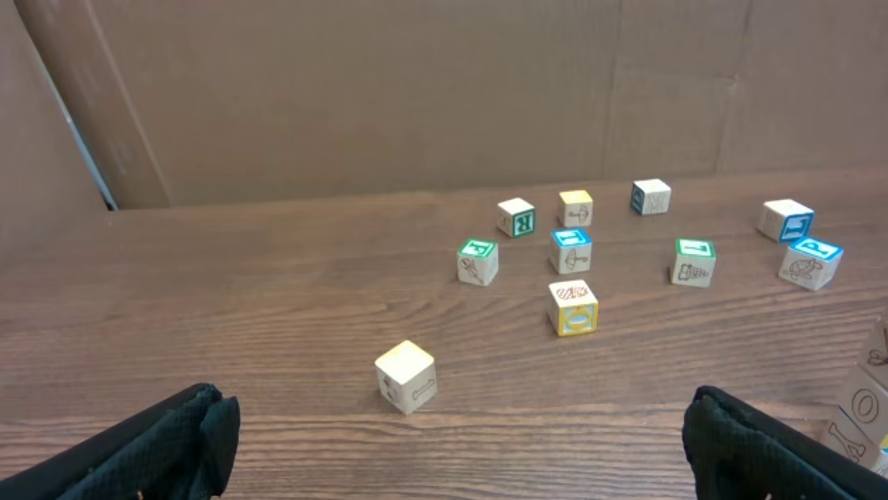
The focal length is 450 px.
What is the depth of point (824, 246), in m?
0.374
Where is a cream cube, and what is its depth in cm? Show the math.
Position in the image: (404, 375)
Edges: (390, 349), (425, 402)
Apparent size = √((425 - 390)² + (402 - 349)²) = 64 px
True size ≈ 4.3 cm
Depth = focal length × true size / apparent size = 450 × 4.3 / 64 = 30.2 cm
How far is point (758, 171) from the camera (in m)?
0.591
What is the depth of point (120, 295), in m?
0.461
